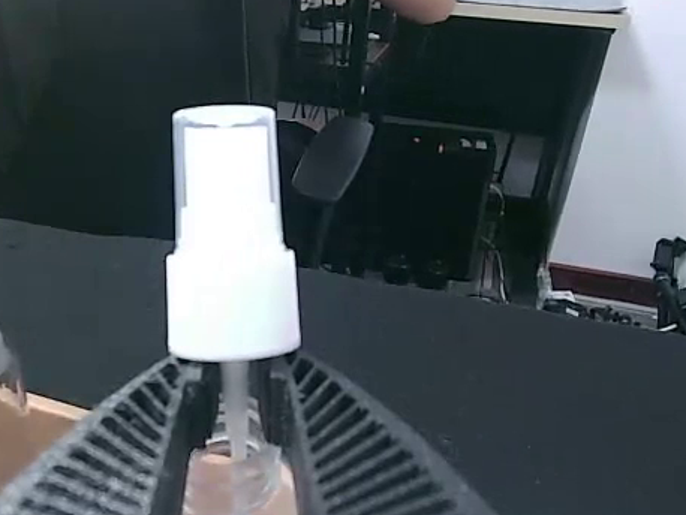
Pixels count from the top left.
Q1. I want the one farther from the camera, point <438, 333> or point <673, 502>.
A1. Point <438, 333>.

Q2. How far into the scene is point <26, 343>, counting from the camera, in centimetres?
A2. 29.2 centimeters.

Q3. What's the camera depth reading for point <453, 304>, in centimetres?
A3. 32.3 centimeters.

Q4. distance camera point <137, 295>
(in centimetres)
A4. 32.1 centimeters.

Q5. Depth reading at point <337, 351>, in centimetres?
A5. 29.5 centimeters.

Q6. How far back from the lens is point <11, 315>, in centimetres?
A6. 30.6 centimeters.

